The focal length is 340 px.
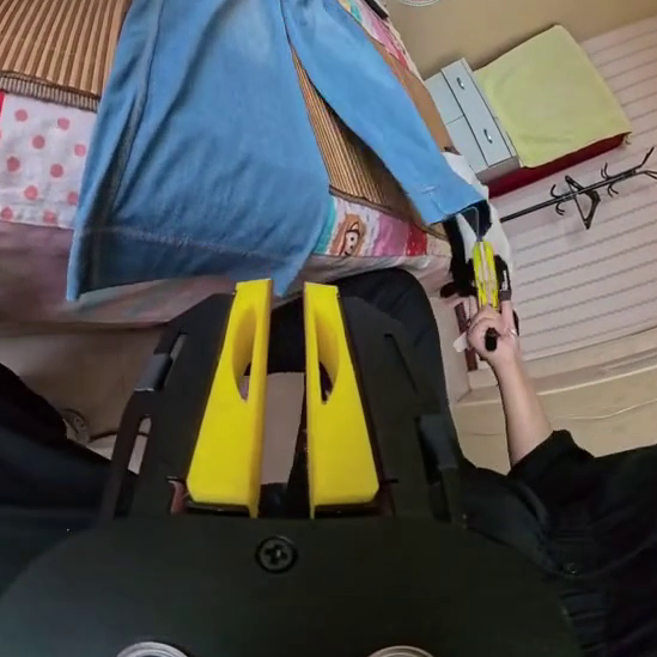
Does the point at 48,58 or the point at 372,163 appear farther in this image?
the point at 372,163

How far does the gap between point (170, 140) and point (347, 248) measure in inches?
14.01

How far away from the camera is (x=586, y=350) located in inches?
95.95

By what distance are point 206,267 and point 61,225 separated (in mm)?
144

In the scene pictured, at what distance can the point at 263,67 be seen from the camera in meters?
0.34

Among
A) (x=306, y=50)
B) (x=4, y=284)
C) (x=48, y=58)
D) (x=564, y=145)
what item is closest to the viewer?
(x=48, y=58)

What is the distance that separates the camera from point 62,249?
0.24m

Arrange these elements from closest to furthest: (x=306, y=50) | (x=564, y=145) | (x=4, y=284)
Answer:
(x=4, y=284)
(x=306, y=50)
(x=564, y=145)

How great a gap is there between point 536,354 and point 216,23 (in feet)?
10.50

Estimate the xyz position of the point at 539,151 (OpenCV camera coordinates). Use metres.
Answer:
(1.664, -1.300, 2.095)

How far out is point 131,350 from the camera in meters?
0.78

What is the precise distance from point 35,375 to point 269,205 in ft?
2.23

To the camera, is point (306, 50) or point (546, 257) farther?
point (546, 257)

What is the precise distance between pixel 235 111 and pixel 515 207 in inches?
117.15

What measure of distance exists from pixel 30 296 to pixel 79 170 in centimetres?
22.6

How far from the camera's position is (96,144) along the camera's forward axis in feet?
0.61

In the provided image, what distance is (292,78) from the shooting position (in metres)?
0.39

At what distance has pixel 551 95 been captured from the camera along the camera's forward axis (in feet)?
6.26

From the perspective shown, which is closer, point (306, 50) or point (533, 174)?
point (306, 50)

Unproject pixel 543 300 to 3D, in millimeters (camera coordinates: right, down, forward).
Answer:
(1869, -195, 2600)

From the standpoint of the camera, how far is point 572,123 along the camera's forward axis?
1891mm

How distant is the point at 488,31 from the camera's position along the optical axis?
1.82m

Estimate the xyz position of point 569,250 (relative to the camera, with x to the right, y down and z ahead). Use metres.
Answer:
(2.031, -0.590, 2.385)
